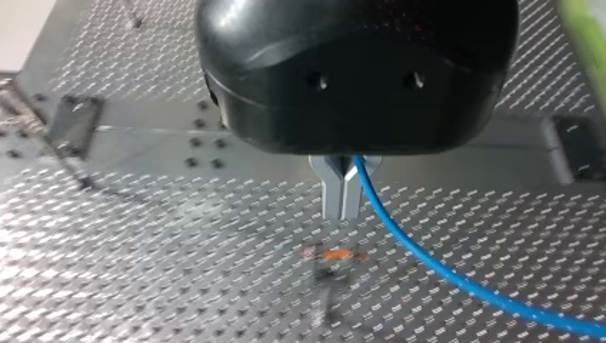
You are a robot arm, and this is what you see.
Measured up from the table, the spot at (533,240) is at 0.0 inches.
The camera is 16.9 inches above the table.
